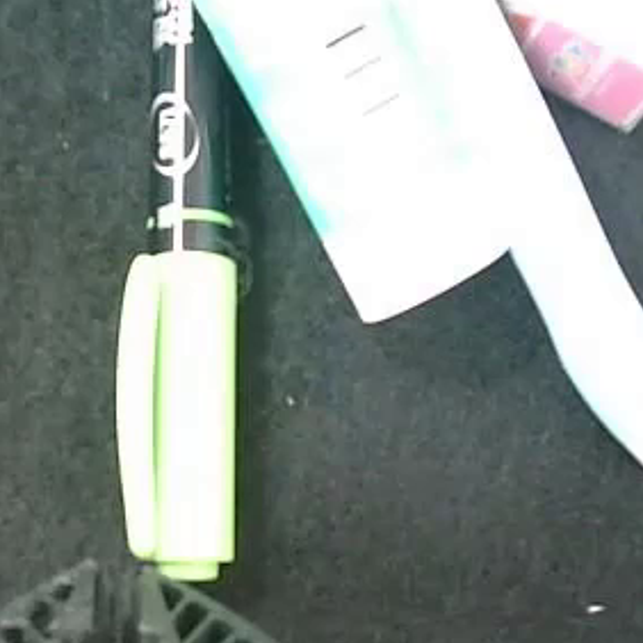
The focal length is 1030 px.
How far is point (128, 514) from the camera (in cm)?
13.3
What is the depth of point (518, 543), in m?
0.136
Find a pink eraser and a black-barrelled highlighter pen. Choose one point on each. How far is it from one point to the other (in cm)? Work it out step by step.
Pink eraser: at (616, 12), depth ≈ 12.9 cm
Black-barrelled highlighter pen: at (181, 409), depth ≈ 13.2 cm
Difference in the image plane ≈ 7.3 cm
Depth difference = 13.2 - 12.9 = 0.3 cm
Straight-line distance = sqrt(difference in the image plane^2 + depth difference^2) = sqrt(7.3^2 + 0.3^2) = 7.3 cm
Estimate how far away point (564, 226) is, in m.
0.126
